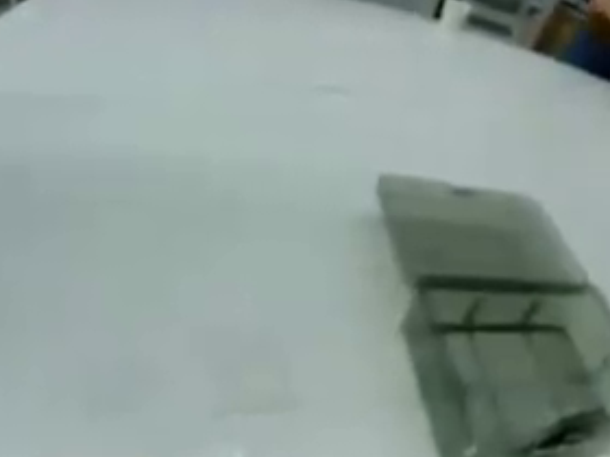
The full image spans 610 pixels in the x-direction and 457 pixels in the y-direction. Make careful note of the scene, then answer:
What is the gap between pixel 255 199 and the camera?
39.4 cm

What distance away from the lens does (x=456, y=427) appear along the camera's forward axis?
0.26 meters

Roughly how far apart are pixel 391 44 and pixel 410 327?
2.226 feet

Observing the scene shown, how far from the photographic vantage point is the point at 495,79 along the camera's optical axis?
32.52 inches

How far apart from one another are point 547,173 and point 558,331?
0.30 m

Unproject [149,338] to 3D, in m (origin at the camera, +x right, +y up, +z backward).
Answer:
(-0.100, -0.065, -0.274)

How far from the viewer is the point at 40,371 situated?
240 millimetres

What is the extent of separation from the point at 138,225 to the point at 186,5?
64.9 cm

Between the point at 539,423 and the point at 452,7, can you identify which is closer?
the point at 539,423

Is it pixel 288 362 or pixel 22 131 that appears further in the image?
pixel 22 131

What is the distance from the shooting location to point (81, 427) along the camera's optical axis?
220mm

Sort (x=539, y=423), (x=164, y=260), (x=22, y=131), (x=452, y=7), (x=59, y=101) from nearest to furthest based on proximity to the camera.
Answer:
(x=539, y=423), (x=164, y=260), (x=22, y=131), (x=59, y=101), (x=452, y=7)

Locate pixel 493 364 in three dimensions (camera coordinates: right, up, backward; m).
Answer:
(0.131, -0.096, -0.297)

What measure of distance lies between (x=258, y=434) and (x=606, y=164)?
27.54 inches

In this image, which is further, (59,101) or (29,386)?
(59,101)

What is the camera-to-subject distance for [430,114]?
60.7 cm

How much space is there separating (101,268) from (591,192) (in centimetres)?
59.1

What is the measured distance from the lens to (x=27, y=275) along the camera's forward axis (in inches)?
11.40

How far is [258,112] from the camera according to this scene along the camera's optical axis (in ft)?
1.68

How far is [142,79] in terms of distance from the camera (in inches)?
21.10

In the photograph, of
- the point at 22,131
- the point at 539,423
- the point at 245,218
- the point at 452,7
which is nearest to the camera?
the point at 539,423

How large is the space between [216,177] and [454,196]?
210mm

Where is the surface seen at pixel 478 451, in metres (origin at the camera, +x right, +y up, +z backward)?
(0.101, -0.135, -0.242)
